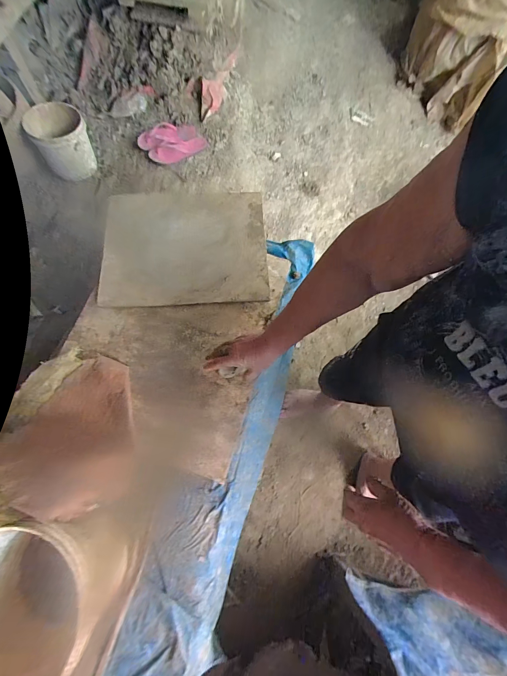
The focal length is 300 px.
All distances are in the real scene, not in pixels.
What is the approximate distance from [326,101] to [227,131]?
0.51 metres

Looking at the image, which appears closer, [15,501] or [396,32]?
[15,501]

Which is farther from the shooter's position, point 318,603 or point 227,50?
point 227,50

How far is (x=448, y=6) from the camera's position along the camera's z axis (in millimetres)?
1112

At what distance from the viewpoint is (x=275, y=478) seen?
983 mm

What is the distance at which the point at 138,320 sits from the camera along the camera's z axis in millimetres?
634

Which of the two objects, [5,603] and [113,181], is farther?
[113,181]

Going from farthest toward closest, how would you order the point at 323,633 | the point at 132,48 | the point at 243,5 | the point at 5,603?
the point at 243,5, the point at 132,48, the point at 323,633, the point at 5,603

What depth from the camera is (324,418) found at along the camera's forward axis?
40.73 inches

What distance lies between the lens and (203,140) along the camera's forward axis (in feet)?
4.09

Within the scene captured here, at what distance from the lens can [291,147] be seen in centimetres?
128.8

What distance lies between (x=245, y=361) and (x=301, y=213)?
35.10 inches

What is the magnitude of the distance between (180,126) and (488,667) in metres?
1.81

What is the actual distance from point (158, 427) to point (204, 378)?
12.4cm

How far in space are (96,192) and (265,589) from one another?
159.6cm

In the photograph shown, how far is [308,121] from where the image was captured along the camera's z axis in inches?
52.39

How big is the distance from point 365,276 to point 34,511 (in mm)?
523

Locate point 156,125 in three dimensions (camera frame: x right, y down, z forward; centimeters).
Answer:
(-41.6, -90.9, 127.2)

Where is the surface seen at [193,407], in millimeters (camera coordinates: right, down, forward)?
(-116, 136, 580)

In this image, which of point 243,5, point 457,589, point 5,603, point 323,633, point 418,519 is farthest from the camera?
point 243,5

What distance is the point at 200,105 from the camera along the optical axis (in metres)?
1.27

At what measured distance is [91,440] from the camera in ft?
1.72

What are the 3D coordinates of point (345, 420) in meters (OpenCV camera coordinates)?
(0.323, 0.287, 1.041)
